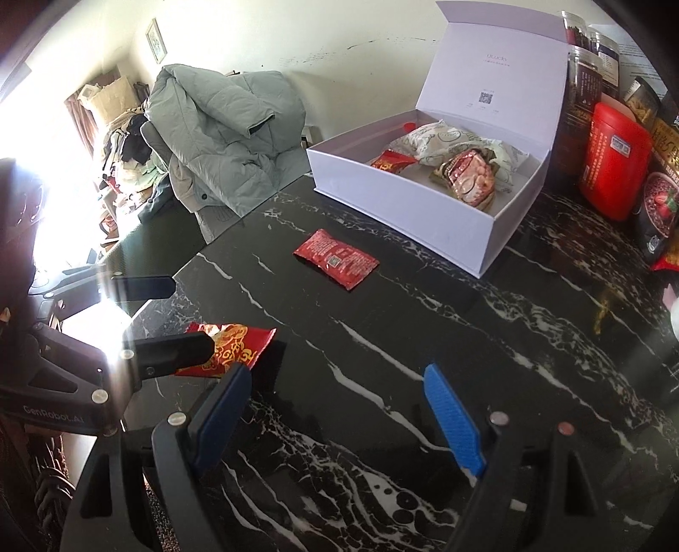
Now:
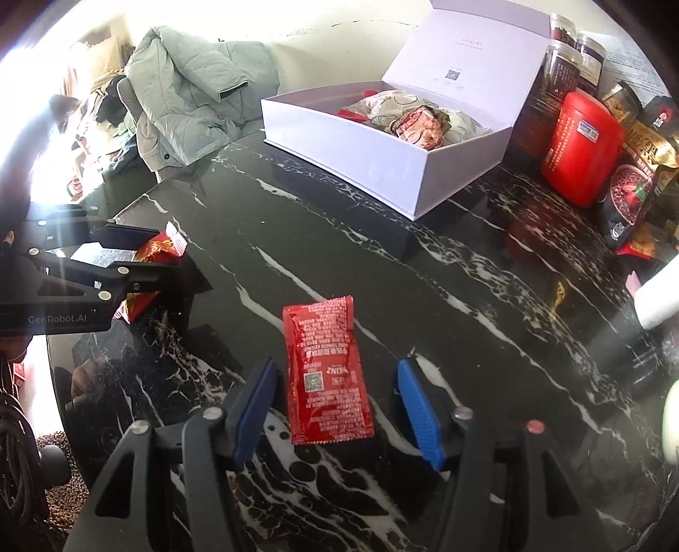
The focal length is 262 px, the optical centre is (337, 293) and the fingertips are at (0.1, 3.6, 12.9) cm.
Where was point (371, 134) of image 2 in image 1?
[434, 196]
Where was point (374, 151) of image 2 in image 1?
[440, 214]
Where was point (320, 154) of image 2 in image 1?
[380, 210]
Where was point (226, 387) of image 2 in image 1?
[333, 457]
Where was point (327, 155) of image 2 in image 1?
[387, 211]
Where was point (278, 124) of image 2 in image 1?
[329, 175]
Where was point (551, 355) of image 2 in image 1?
[597, 391]
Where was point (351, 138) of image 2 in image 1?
[412, 198]
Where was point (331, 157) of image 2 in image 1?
[392, 214]
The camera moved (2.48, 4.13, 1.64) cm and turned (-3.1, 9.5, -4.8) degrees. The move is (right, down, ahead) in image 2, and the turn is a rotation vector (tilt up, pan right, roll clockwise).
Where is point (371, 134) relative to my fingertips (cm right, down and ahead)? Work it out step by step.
Same point in image 1: (434, 196)
Lens distortion: too large to triangulate
Depth by eye ≈ 16.7 cm
Right of the camera ≈ 2.5 cm
Down from the camera ≈ -11.9 cm
Offset = (right, down, depth) - fingertips = (2.5, -11.9, 16.7) - (0.1, 3.6, 12.9) = (2.4, -15.5, 3.8) cm
Would closing now pinch that exact spot? no
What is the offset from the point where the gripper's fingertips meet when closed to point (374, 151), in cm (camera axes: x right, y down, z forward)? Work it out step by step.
Same point in image 1: (440, 214)
Lens distortion: too large to triangulate
Depth by eye ≈ 17.5 cm
Right of the camera ≈ 2.8 cm
Down from the camera ≈ -10.7 cm
Offset = (right, down, depth) - fingertips = (2.8, -10.7, 17.5) - (0.1, 3.6, 12.9) = (2.7, -14.3, 4.6) cm
Would closing now pinch that exact spot? no
